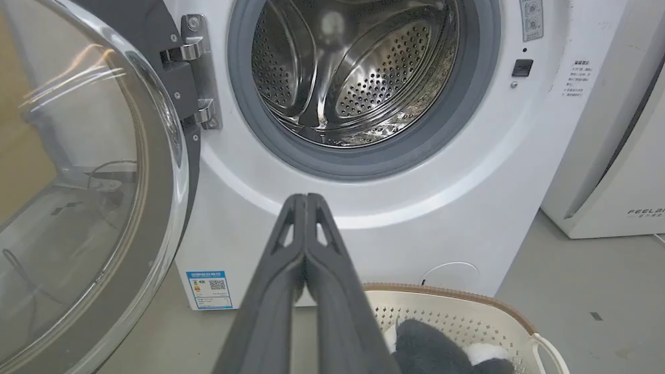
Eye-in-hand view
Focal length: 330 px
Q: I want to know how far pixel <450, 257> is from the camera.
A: 59.4cm
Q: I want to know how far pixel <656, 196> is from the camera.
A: 78.0cm
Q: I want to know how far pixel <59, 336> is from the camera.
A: 26.2cm
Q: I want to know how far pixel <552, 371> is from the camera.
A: 43.5cm
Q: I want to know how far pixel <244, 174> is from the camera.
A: 48.1cm
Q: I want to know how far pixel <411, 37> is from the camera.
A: 70.4cm
